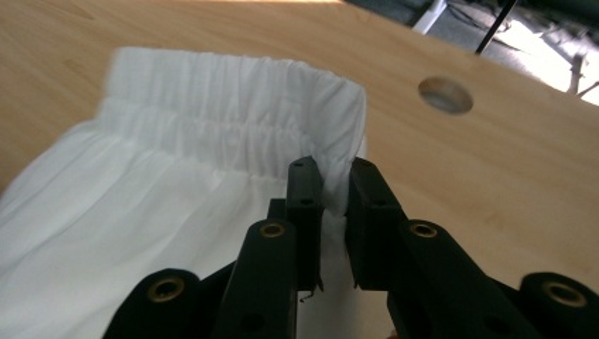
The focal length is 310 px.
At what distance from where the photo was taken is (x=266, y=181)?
0.180 metres

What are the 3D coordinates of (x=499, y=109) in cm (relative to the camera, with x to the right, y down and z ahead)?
(17.8, -5.3, 27.1)

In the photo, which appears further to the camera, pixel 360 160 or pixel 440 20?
pixel 440 20

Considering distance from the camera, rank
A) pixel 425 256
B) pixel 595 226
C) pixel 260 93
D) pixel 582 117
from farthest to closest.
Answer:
pixel 582 117 > pixel 595 226 > pixel 260 93 > pixel 425 256

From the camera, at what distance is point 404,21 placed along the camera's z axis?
156.0 centimetres

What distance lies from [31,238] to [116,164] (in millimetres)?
57

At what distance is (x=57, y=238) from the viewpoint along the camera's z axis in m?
0.164

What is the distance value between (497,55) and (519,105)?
4.787 feet

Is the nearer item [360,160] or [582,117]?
[360,160]

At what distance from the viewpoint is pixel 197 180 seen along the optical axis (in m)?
0.186

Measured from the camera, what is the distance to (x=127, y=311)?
53 mm

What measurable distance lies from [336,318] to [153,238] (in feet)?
0.350

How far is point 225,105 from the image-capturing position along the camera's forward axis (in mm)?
171

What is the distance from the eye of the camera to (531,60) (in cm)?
145.1

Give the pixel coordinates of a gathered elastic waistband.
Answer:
(226, 91)

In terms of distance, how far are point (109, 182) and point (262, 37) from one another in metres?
0.193

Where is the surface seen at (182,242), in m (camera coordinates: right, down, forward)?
(-0.063, 0.040, 0.166)

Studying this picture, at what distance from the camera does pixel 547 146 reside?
250 millimetres
